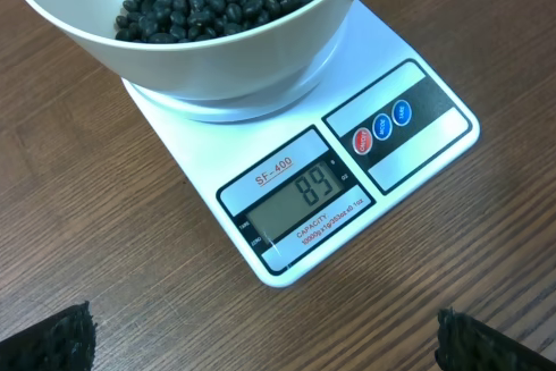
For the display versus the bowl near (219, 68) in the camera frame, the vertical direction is down.
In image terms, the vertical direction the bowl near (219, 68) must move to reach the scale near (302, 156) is down.
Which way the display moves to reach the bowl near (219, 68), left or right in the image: left.
